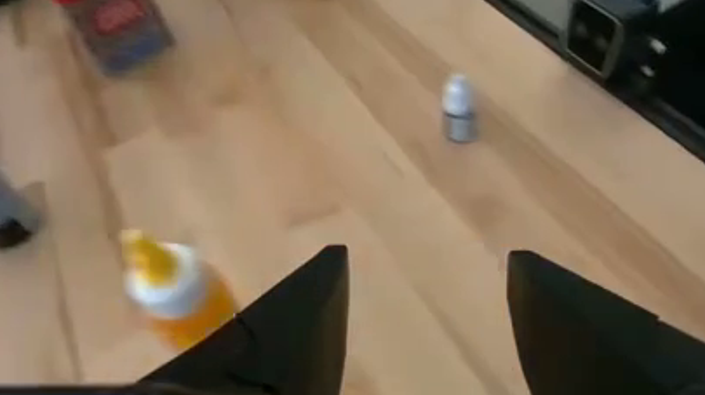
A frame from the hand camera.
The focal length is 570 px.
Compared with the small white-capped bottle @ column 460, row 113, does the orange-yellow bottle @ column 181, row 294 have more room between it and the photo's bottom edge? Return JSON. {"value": "no"}
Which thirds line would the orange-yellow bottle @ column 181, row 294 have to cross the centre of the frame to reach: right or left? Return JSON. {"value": "right"}
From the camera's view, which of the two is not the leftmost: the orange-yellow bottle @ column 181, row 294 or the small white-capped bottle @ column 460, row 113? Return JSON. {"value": "the small white-capped bottle"}
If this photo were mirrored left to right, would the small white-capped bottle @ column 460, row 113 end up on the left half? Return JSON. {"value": "yes"}
